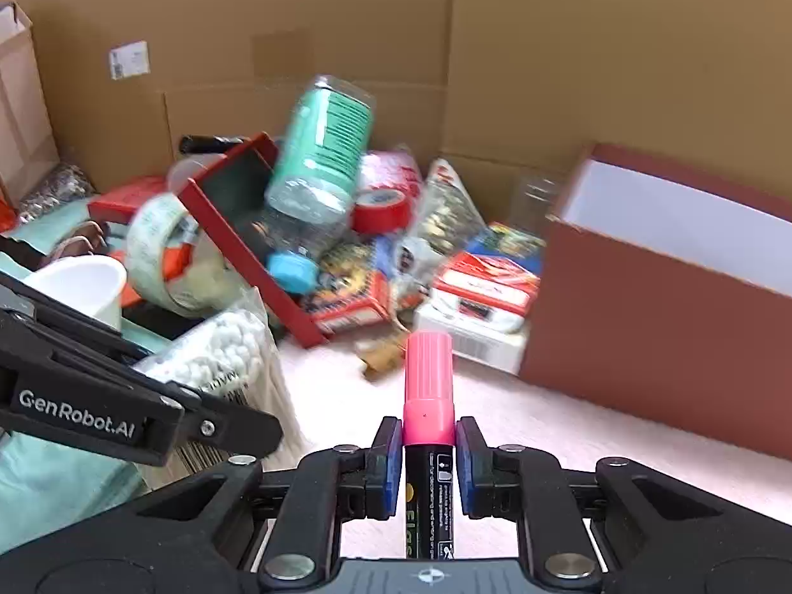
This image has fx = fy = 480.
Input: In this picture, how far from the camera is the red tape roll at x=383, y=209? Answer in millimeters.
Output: About 311mm.
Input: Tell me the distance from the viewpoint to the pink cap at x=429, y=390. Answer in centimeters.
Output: About 13.9cm.
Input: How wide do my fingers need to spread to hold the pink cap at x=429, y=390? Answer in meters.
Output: About 0.014m.
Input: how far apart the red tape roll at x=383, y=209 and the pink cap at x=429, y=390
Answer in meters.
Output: About 0.199m.
